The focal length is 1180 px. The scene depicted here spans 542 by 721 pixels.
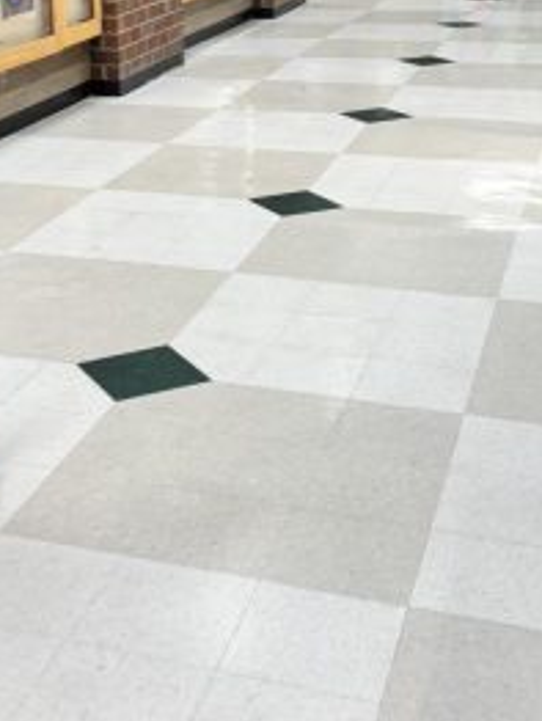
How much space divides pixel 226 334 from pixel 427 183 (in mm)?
1522

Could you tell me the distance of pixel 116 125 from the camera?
5.05 m

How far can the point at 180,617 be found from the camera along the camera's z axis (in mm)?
1893

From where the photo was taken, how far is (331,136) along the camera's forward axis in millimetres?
4820

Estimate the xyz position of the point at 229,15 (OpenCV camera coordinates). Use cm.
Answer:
(-26, -228, 762)

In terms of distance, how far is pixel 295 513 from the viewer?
218cm

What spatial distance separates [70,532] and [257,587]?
1.17ft

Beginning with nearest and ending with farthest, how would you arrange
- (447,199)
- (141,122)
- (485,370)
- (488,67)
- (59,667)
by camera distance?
(59,667) → (485,370) → (447,199) → (141,122) → (488,67)

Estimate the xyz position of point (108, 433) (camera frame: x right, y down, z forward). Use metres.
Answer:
(-0.33, 0.15, 2.44)

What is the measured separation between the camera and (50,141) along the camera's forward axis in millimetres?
4775

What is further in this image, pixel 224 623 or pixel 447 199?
pixel 447 199

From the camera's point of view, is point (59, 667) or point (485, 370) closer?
point (59, 667)

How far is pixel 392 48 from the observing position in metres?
6.84

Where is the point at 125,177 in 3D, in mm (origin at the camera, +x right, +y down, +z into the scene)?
(-528, -663, 4230)

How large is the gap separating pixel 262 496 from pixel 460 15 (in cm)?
654

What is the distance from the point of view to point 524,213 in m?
3.84

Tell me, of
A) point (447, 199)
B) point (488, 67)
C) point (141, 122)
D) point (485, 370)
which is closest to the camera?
point (485, 370)

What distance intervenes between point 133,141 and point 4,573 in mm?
3034

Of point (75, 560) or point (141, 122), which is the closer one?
point (75, 560)

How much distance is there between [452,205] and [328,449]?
68.6 inches

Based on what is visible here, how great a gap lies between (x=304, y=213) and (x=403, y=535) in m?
1.88

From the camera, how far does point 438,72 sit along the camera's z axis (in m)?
6.10

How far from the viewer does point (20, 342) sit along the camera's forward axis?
9.39ft
